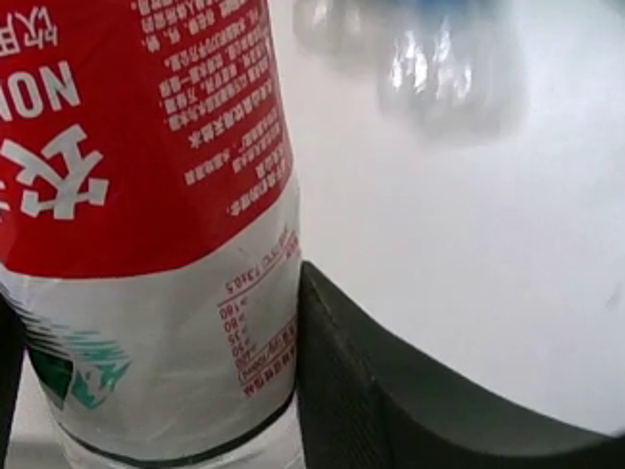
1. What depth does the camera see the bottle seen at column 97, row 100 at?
8.4 cm
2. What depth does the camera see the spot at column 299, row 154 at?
57.4 cm
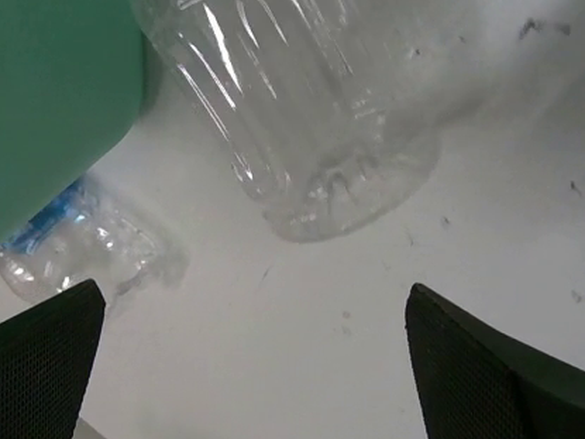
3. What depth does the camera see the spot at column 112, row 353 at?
58.3 cm
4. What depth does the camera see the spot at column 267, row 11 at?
20.2 cm
